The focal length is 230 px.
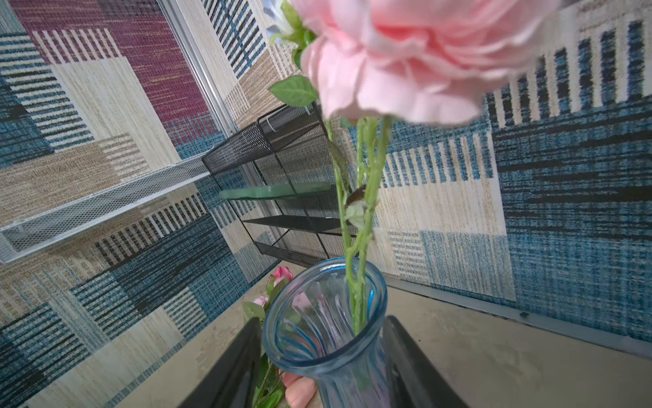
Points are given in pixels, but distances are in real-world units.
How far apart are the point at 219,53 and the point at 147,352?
736 millimetres

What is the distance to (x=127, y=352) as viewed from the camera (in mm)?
556

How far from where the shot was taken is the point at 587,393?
0.25 meters

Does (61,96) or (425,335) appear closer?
(425,335)

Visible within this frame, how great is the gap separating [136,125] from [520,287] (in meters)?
0.86

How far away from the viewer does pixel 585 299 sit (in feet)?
1.00

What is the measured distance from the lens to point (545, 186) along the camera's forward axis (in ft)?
0.92

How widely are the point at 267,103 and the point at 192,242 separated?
0.42 meters

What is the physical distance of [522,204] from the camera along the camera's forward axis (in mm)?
304

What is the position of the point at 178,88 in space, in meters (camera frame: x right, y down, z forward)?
(-0.414, -0.300, 0.632)

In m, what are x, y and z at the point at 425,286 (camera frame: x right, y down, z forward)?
(0.200, 0.155, 0.468)

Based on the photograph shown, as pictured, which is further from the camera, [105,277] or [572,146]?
[105,277]

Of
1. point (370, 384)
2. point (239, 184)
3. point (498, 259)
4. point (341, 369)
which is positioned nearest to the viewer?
point (341, 369)

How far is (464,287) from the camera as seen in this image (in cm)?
41.5

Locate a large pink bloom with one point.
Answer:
(406,53)

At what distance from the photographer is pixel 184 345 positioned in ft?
2.09

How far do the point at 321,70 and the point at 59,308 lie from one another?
750mm

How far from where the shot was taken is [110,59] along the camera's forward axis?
1.762 feet
